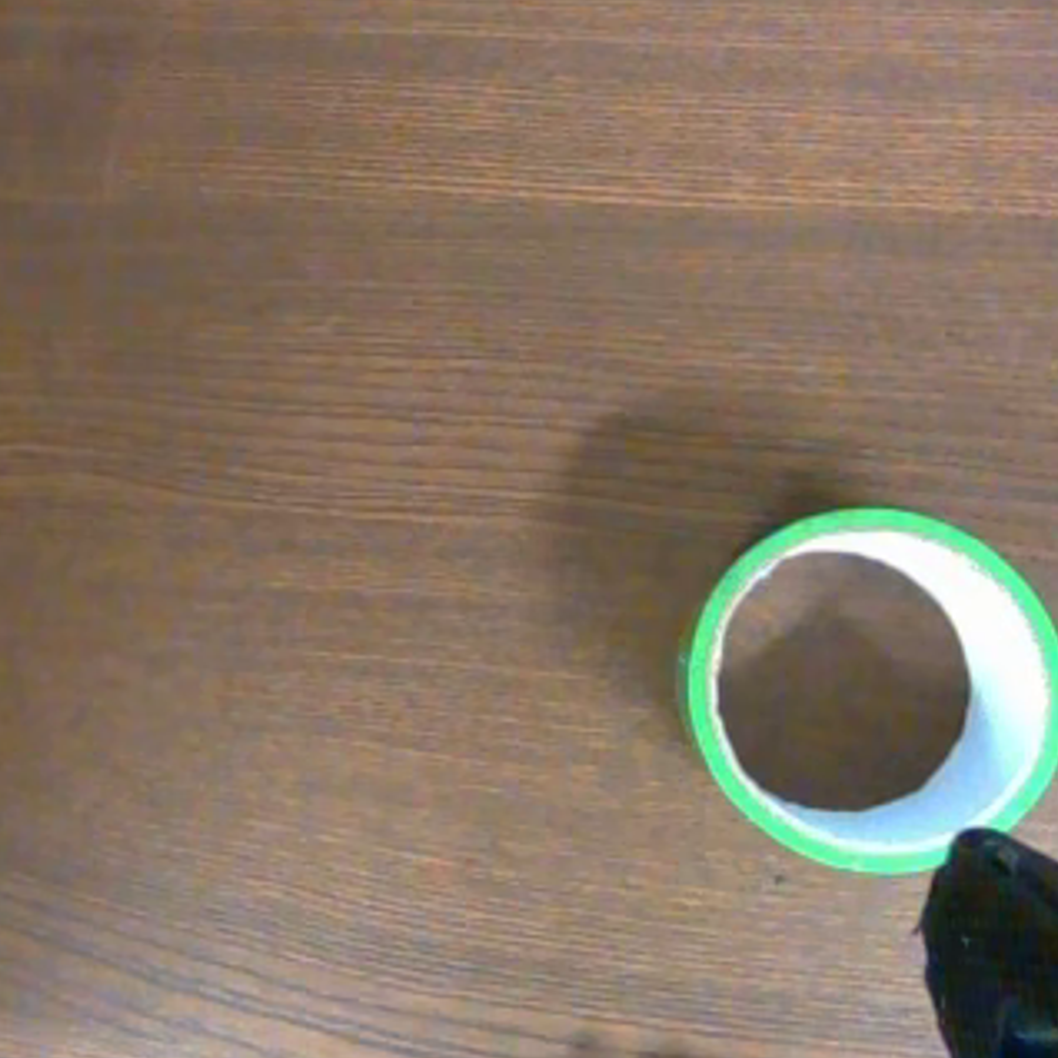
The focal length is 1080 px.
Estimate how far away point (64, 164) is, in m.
0.385
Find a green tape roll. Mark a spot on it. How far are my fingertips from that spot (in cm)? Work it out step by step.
Where the fingertips would meet: at (404, 884), depth ≈ 9.5 cm
Green tape roll: at (986, 786), depth ≈ 26.9 cm
Ahead = object depth − fingertip depth = 26.9 − 9.5 = 17.4 cm
Right of the fingertips ≈ 14.4 cm
Down from the fingertips ≈ 3.8 cm
Straight-line distance = √(ahead² + right² + down²) = √(17.4² + 14.4² + 3.8²) = 22.9 cm
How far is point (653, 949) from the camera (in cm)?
31.4
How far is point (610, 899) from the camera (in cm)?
31.8
